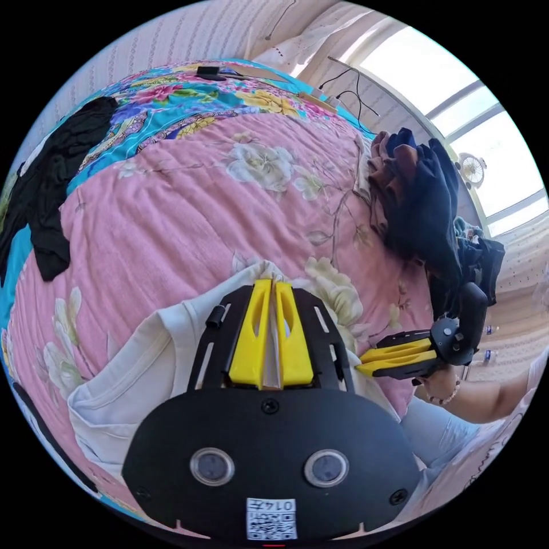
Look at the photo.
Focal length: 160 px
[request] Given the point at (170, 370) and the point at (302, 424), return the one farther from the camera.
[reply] the point at (170, 370)
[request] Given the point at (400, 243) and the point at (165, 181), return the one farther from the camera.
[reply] the point at (400, 243)
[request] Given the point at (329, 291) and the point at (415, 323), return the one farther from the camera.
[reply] the point at (415, 323)
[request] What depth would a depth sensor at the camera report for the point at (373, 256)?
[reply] 30.5 cm
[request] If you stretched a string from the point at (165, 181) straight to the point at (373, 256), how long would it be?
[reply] 39.8 cm
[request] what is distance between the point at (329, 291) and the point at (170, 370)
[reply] 24.5 cm
